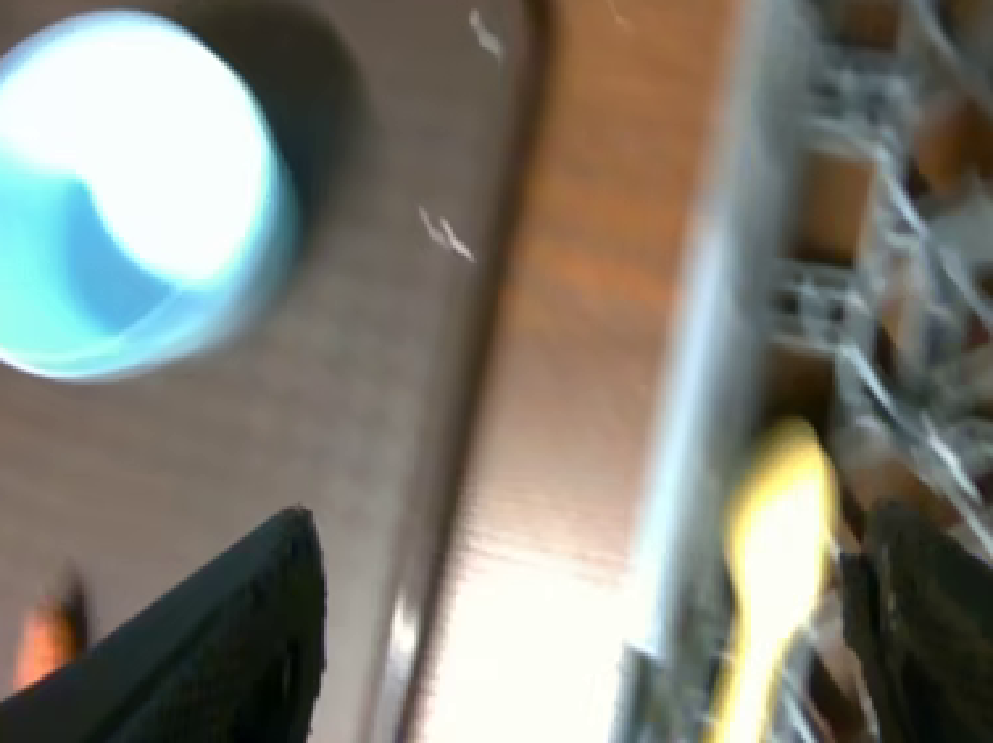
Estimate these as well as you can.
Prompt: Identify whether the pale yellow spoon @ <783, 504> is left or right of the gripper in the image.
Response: right

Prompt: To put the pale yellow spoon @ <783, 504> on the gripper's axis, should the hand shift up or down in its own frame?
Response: down

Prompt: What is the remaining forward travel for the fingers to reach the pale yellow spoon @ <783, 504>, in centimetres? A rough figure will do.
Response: 11 centimetres

